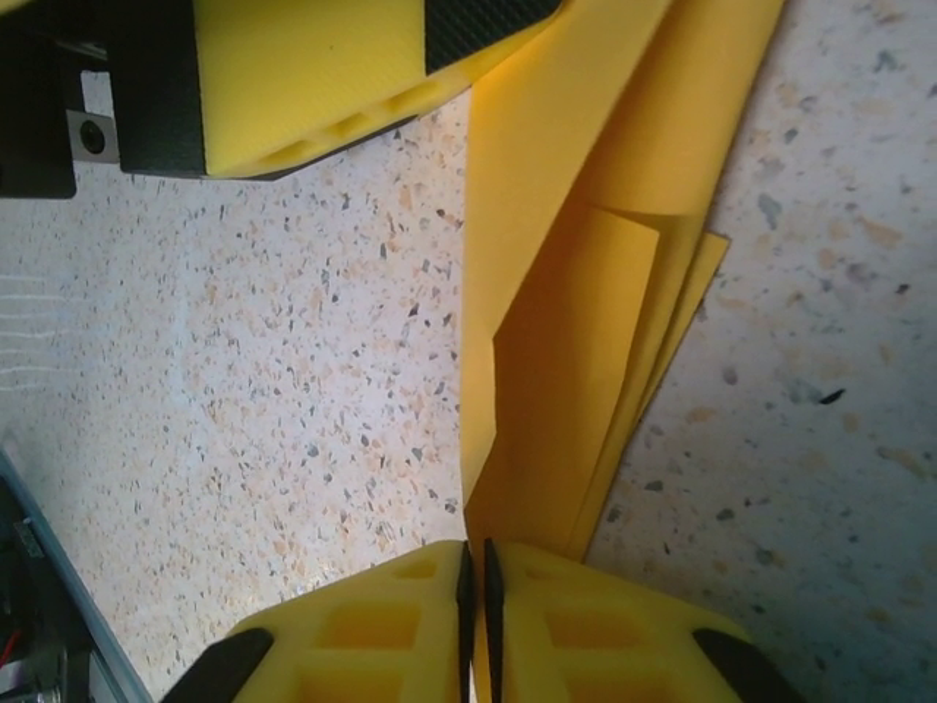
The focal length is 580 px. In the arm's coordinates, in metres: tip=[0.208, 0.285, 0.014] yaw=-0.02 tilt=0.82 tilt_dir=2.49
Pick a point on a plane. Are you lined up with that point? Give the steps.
Plane: at (586, 337)
Spot straight below the gripper: (511, 555)
Gap right in the image ≈ 0.018 m
Gap up in the image ≈ 0.038 m
Image right, in the arm's axes = (cos(yaw), sin(yaw)) = (cos(-0.02), sin(-0.02)) = (1.000, -0.020)
Image up, in the arm's axes = (-sin(yaw), cos(yaw)) = (0.020, 1.000)
Move = gap right × image right + gap up × image up = 0.018 × (1.000, -0.020) + 0.038 × (0.020, 1.000) = (0.019, 0.038) m
Goal = tip + move = (0.208, 0.285) + (0.019, 0.038) = (0.227, 0.323) m
Length of the move = √(0.019² + 0.038²) = 0.042 m
Lined up (within 0.02 m)? 0.042 ≥ 0.02, so no
